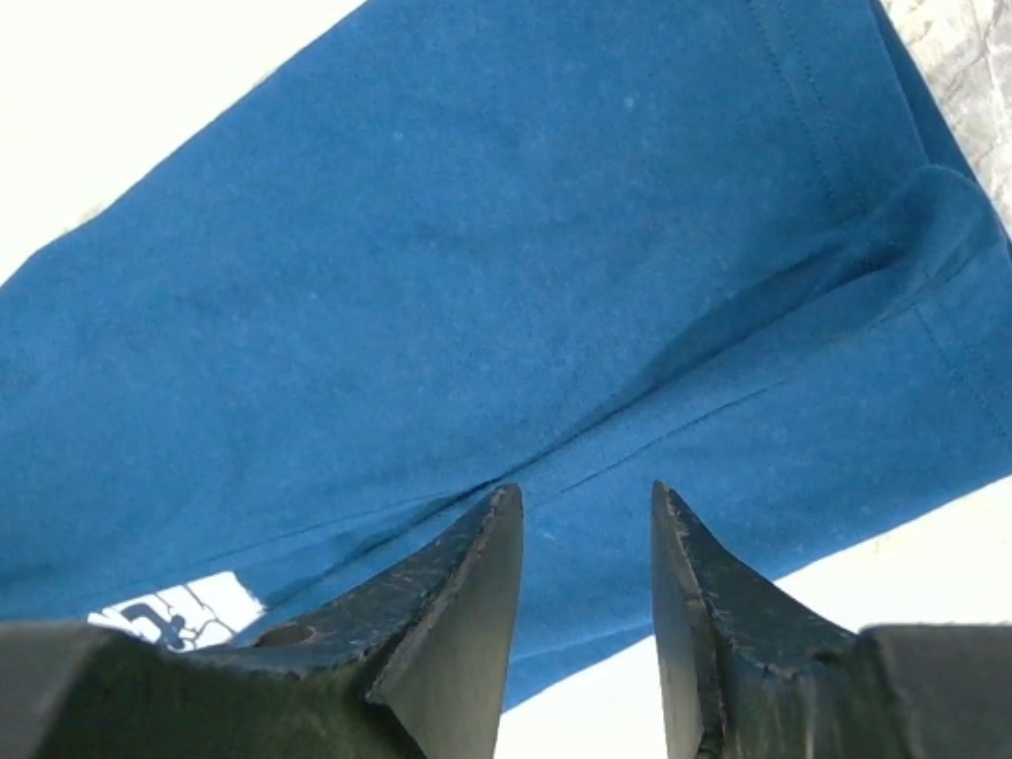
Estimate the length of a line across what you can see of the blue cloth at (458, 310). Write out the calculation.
Physical size ~ 20.6 cm
Endpoints: (331, 32), (614, 649)
Size in pixels = sqrt((614 - 331)**2 + (649 - 32)**2) = 679 px
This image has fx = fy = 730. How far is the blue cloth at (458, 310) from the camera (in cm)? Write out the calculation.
Depth = focal length * physical size / size in pixels = 730 * 20.6 / 679 = 22.1 cm
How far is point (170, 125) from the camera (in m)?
0.215
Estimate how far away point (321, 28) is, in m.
0.202
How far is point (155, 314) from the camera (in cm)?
23.0
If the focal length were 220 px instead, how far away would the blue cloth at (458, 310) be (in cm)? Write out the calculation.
Depth = focal length * physical size / size in pixels = 220 * 20.6 / 679 = 6.7 cm
